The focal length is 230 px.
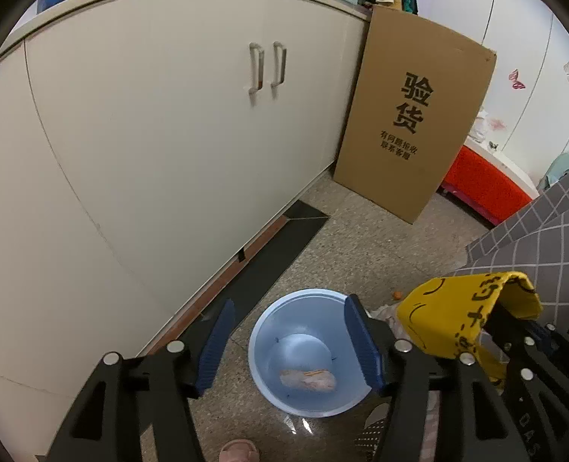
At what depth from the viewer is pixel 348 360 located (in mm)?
473

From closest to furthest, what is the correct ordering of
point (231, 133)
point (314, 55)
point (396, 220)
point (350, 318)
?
point (350, 318)
point (231, 133)
point (314, 55)
point (396, 220)

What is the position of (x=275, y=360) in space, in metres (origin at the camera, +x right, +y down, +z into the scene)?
(-0.024, 0.339, 0.542)

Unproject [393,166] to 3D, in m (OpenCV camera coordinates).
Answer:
(0.434, -0.263, 0.831)

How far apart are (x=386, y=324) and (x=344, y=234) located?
80.4 centimetres

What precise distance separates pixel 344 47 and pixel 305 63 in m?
0.22

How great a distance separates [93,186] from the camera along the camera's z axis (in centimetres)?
22.5

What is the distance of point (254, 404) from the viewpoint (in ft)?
1.61

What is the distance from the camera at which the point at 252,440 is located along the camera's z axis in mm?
423

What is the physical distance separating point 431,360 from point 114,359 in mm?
116

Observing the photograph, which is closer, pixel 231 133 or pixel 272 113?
pixel 231 133

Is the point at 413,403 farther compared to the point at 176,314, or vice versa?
the point at 176,314

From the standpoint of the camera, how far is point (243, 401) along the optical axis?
494mm

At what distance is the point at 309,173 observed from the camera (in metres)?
0.86

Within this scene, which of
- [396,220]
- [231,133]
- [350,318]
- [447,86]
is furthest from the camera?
[396,220]

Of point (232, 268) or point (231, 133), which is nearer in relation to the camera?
point (231, 133)

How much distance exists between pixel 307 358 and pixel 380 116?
2.767 feet

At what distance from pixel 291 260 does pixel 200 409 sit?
1.850 ft

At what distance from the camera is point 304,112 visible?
0.58 m

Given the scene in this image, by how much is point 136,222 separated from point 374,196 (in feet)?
3.04

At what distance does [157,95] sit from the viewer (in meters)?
0.24

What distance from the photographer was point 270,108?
1.514 feet

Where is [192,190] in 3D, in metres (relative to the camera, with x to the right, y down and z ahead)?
(-0.172, -0.077, 0.408)
